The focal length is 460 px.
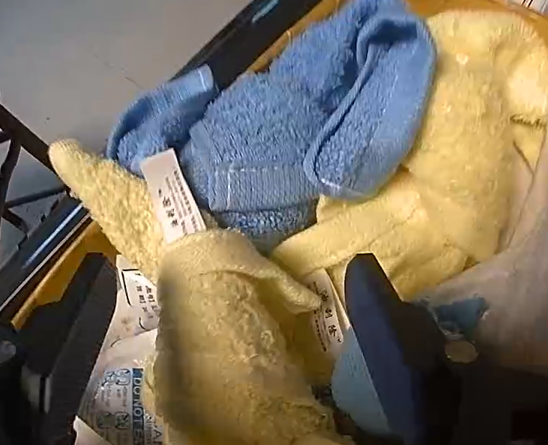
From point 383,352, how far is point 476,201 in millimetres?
78

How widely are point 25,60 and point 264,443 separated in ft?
7.122

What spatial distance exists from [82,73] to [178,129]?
1.673 meters

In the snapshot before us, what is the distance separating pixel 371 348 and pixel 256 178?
0.079m

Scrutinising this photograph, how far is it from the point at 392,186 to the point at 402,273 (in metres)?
0.032

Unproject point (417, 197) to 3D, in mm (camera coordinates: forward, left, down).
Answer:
(162, -52, -8)

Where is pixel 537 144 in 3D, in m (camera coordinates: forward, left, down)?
(0.160, -0.105, -0.026)

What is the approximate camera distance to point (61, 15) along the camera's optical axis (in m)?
1.867

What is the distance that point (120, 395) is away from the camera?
0.155 metres

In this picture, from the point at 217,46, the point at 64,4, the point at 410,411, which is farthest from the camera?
the point at 64,4

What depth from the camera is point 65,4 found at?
1.903 meters

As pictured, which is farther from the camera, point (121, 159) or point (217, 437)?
point (121, 159)

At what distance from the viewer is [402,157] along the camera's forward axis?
0.494ft

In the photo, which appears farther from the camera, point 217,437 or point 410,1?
point 410,1

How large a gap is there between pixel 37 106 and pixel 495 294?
1.831m

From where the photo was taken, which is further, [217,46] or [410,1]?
[217,46]

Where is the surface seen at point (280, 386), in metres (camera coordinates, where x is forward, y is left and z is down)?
(0.121, -0.003, 0.045)

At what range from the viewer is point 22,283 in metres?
0.235

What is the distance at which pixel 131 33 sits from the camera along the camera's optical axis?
1.586m

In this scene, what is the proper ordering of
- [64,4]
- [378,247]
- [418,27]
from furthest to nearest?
1. [64,4]
2. [378,247]
3. [418,27]

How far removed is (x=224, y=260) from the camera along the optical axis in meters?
0.136

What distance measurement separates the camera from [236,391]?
0.117 meters

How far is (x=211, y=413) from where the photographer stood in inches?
4.58
